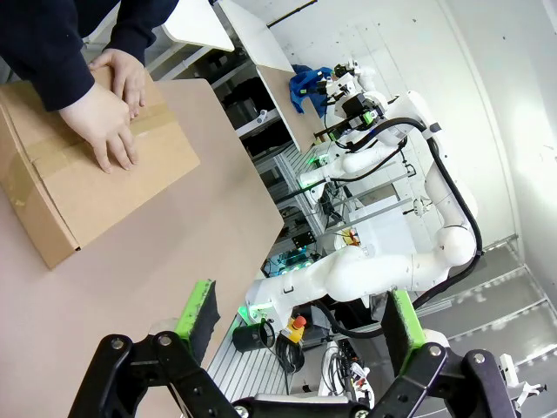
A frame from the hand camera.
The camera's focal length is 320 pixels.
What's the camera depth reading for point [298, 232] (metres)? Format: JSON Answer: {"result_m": 2.18}
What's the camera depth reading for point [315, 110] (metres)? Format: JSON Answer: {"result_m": 2.40}
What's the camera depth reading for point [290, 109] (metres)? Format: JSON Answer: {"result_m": 1.84}
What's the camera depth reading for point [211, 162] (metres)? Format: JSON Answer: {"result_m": 0.86}
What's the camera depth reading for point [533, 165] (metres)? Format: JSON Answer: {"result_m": 2.11}
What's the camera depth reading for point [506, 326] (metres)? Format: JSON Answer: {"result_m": 2.29}
